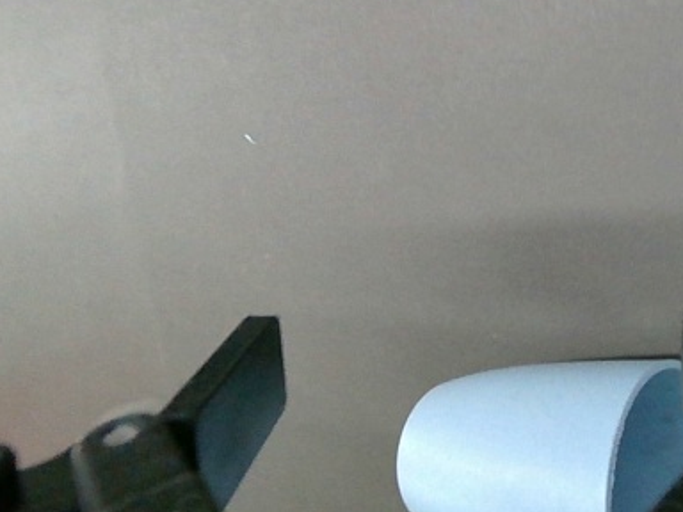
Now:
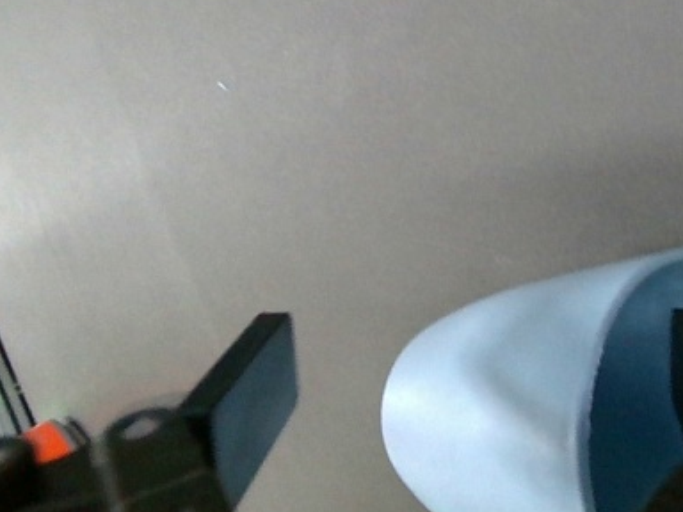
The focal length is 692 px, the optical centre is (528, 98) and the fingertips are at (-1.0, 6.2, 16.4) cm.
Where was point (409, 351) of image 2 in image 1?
[431, 402]
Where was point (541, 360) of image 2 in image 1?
[566, 430]
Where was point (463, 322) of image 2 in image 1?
[488, 386]
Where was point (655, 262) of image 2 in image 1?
[661, 365]
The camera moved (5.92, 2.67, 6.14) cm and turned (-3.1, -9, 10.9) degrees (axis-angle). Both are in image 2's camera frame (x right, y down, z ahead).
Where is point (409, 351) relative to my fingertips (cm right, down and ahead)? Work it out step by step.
Same point in image 1: (431, 402)
Lens distortion: small
Corrected for the turn = (431, 402) rotated by (3.1, 9, -10.9) degrees = (595, 360)
Shift in x = 595 - 409 = 186 px
Pixels from centre = 595 - 528 = 67 px
Depth = (focal length · move right - pixels from centre · move ahead) / shift = (692 · 5.92 - 67 · 6.14) / 186 = (4096.64 - 411.38) / 186 = 3685.26 / 186 = 19.8 cm
Right of the camera = (x - centre x) · depth / focal length = (409 - 528) · 19.8 / 692 = -3.4 cm
Down from the camera = (y - centre y) · depth / focal length = (351 - 98) · 19.8 / 692 = 7.2 cm
From the fingertips = (right, down, depth) - fingertips = (-3.4, 7.2, 19.8) - (-1.0, 6.2, 16.4) = (-2.4, 1.0, 3.4) cm
Between the fingers? no
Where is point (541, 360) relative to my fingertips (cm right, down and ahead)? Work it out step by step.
Same point in image 1: (566, 430)
Lens distortion: small
Corrected for the turn = (566, 430) rotated by (3.1, 9, -10.9) degrees = (734, 370)
Shift in x = 734 - 541 = 193 px
Pixels from centre = 734 - 528 = 206 px
Depth = (focal length · move right - pixels from centre · move ahead) / shift = (692 · 5.92 - 206 · 6.14) / 193 = (4096.64 - 1264.84) / 193 = 2831.8 / 193 = 14.7 cm
Right of the camera = (x - centre x) · depth / focal length = (541 - 528) · 14.7 / 692 = 0.3 cm
Down from the camera = (y - centre y) · depth / focal length = (360 - 98) · 14.7 / 692 = 5.6 cm
From the fingertips = (right, down, depth) - fingertips = (0.3, 5.6, 14.7) - (-1.0, 6.2, 16.4) = (1.3, -0.6, -1.7) cm
Between the fingers? yes
